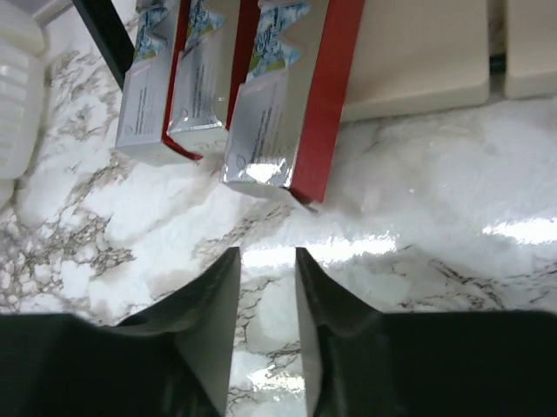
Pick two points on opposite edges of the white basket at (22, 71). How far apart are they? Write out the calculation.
Physical span ≈ 14.8 cm
Opposite edges: (22, 50), (22, 174)
Span in the image = 174 − 50 = 124 px
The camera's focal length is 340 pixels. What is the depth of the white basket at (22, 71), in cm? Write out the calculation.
Depth = focal length × physical span ÷ span in the image = 340 × 14.8 ÷ 124 = 40.6 cm
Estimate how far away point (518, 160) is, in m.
0.18
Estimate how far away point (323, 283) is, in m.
0.10
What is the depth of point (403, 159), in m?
0.20
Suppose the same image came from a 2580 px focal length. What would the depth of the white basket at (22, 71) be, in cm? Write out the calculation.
Depth = focal length × physical span ÷ span in the image = 2580 × 14.8 ÷ 124 = 307.9 cm
